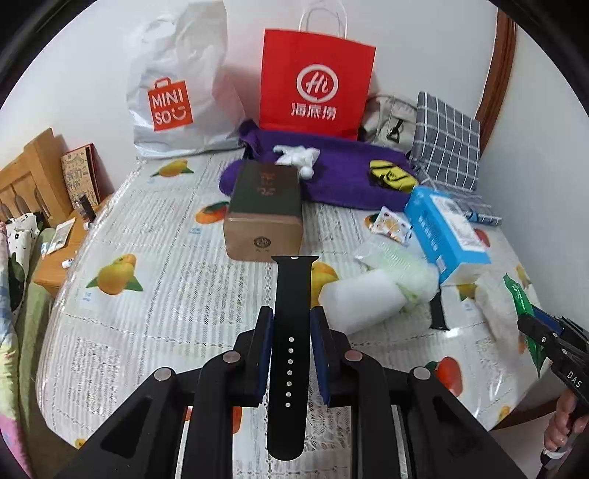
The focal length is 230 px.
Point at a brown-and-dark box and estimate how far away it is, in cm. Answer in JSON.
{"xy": [263, 214], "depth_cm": 21.7}
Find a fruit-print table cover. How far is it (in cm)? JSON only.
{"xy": [147, 236], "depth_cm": 26.2}
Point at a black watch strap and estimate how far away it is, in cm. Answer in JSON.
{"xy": [291, 295], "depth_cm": 11.9}
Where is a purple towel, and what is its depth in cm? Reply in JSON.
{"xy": [342, 173], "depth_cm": 40.7}
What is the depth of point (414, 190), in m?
0.316
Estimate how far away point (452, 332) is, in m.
0.218
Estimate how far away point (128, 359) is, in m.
0.161
